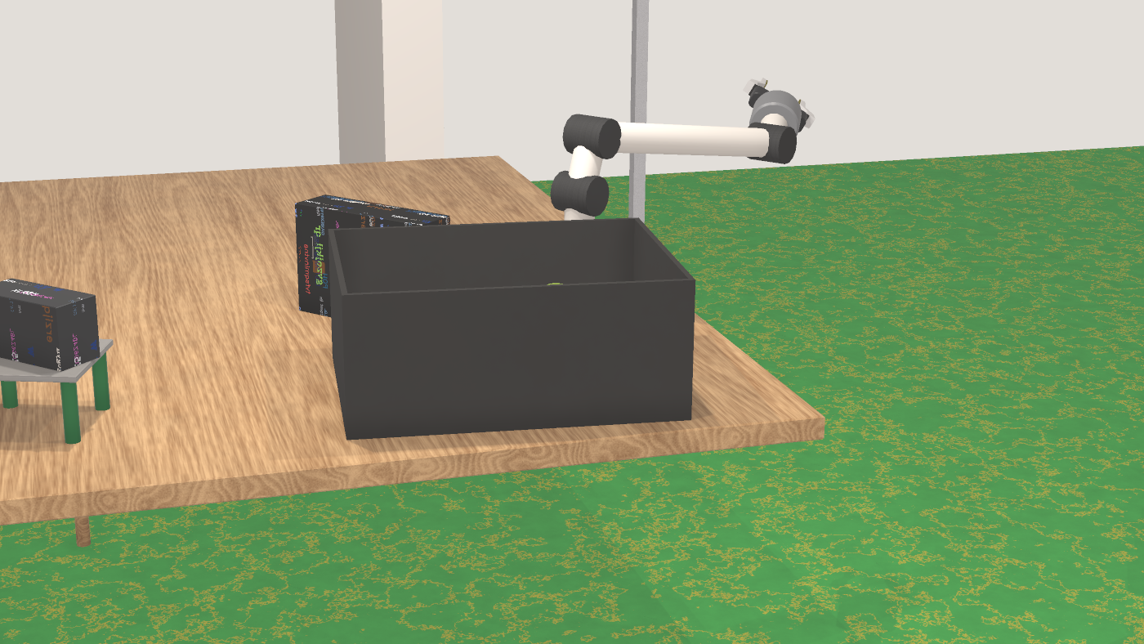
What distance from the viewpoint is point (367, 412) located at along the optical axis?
1.97m

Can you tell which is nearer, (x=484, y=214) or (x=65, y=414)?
(x=65, y=414)

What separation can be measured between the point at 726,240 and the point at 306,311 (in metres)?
3.70

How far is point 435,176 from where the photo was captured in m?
3.28

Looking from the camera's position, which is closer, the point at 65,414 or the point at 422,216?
the point at 65,414

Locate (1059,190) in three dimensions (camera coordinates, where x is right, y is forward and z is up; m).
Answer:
(1.890, 6.798, 0.509)

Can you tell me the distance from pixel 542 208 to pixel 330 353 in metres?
0.85

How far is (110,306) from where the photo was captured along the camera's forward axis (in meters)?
2.47

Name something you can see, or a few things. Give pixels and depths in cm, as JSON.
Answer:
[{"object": "box", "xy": [47, 325], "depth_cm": 193.2}]

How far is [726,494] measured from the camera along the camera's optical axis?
388.7cm

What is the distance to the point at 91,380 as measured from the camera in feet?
7.09

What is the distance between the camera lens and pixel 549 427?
6.611 feet

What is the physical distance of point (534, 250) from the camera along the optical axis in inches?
88.83

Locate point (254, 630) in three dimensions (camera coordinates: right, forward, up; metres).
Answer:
(-0.588, 3.249, -0.572)

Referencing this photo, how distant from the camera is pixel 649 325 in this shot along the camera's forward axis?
6.563ft

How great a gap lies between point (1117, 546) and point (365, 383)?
7.207 ft

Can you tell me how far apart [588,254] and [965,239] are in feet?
13.20

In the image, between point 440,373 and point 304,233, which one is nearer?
point 440,373
